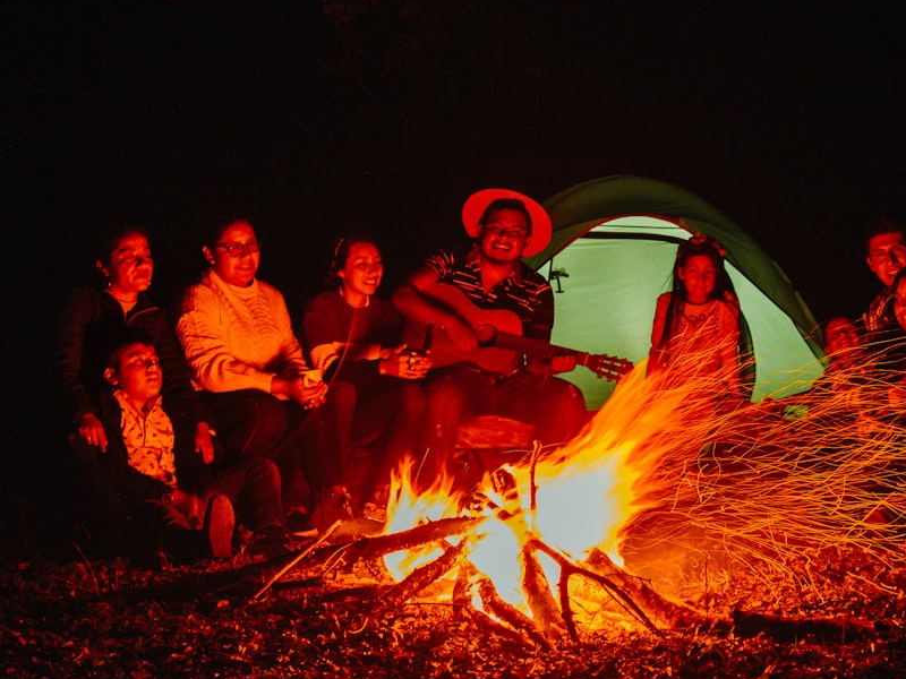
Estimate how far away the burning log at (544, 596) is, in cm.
402.7
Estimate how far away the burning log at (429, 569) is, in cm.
418.4
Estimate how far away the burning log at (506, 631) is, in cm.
395.5
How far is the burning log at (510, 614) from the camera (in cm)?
401.2
